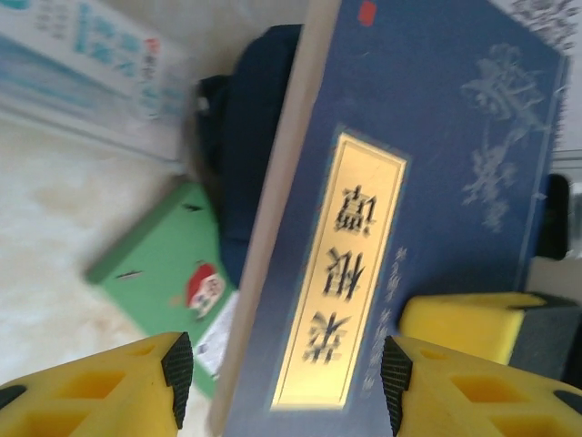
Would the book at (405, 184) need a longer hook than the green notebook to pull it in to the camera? no
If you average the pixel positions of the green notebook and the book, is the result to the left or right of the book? left
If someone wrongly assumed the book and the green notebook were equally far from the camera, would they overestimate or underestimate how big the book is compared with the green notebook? overestimate
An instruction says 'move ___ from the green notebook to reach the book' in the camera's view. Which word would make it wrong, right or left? left
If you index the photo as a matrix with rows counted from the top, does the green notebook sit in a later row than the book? yes
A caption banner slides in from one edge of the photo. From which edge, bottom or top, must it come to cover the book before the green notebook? top
